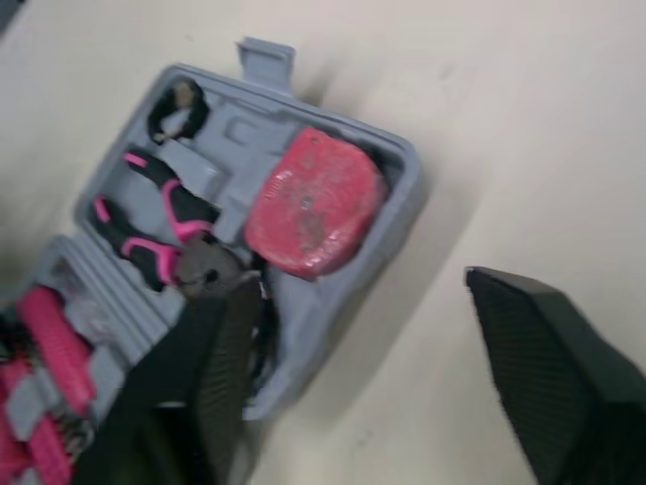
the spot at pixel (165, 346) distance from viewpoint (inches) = 2.7
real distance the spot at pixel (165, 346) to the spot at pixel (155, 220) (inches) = 6.7
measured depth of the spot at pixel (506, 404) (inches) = 3.3
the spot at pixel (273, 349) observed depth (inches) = 6.2
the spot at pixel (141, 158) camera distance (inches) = 9.3
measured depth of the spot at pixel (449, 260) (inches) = 5.7
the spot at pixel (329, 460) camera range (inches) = 5.7
